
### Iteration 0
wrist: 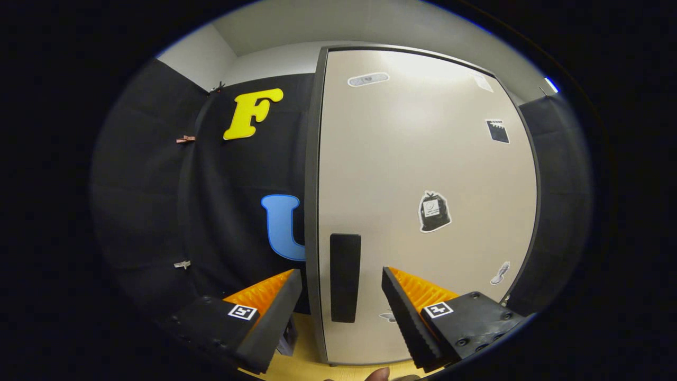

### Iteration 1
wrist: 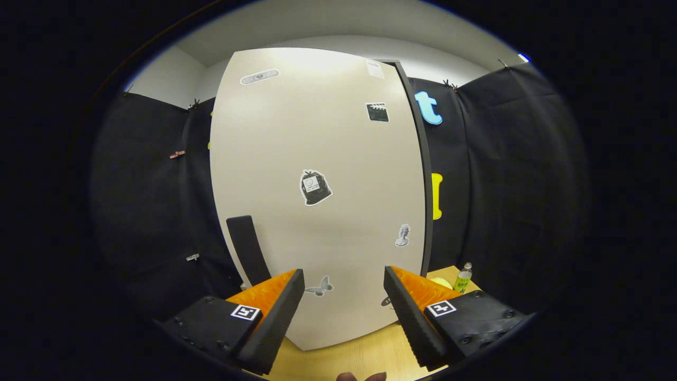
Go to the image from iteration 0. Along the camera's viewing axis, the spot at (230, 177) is 67.9 cm out.
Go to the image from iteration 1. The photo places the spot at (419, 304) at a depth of 7.9 cm.
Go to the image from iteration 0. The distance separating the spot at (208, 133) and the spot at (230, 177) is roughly 36.0 cm.
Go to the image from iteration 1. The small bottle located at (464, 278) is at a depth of 49.2 cm.
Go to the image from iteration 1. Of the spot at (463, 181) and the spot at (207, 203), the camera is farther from the spot at (463, 181).
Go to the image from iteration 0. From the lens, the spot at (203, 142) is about 65.9 cm away.
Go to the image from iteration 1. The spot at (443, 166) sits 94.3 cm from the camera.
